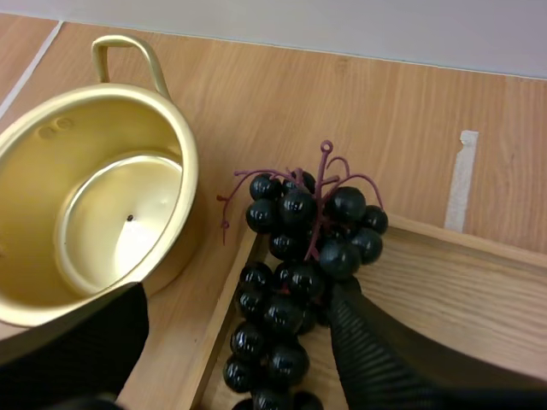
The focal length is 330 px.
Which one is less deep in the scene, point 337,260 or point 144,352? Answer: point 337,260
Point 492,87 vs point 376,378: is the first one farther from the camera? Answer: yes
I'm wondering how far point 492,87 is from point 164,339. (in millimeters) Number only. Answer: 312
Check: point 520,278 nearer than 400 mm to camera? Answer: yes
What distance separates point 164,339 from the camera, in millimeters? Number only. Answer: 231
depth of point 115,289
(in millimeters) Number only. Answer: 104
